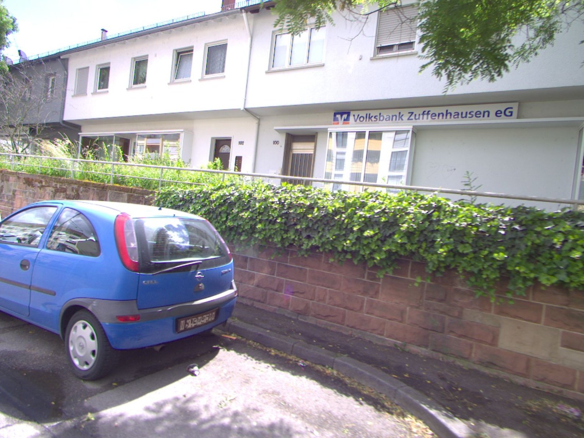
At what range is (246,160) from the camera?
1322cm

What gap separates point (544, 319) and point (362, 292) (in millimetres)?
1839

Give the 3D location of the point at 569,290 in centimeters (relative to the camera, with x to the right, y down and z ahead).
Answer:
(253, 62, 324)

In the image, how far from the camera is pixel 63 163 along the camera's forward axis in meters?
8.64

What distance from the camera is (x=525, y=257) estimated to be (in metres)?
3.37

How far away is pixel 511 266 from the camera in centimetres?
338

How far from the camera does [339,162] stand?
1133 centimetres

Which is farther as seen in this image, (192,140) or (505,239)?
(192,140)

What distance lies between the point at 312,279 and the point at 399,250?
1.30m

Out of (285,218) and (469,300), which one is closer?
(469,300)

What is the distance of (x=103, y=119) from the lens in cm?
1659

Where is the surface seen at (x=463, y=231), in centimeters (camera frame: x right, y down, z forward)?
(175, 13, 366)

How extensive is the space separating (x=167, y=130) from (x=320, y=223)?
12929mm

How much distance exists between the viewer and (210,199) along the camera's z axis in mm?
5538

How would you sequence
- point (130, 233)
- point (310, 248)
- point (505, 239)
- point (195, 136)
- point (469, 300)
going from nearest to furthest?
point (130, 233) → point (505, 239) → point (469, 300) → point (310, 248) → point (195, 136)

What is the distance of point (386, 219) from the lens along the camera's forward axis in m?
4.08

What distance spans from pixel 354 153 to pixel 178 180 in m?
6.12

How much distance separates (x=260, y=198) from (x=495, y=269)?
3.00 m

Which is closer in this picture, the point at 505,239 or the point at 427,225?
the point at 505,239

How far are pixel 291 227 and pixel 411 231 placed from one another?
1.55m

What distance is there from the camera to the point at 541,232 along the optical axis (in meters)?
3.38

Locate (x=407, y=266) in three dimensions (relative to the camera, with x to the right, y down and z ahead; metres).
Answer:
(1.34, 0.53, 4.12)

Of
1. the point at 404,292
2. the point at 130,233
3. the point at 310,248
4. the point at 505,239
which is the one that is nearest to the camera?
the point at 130,233
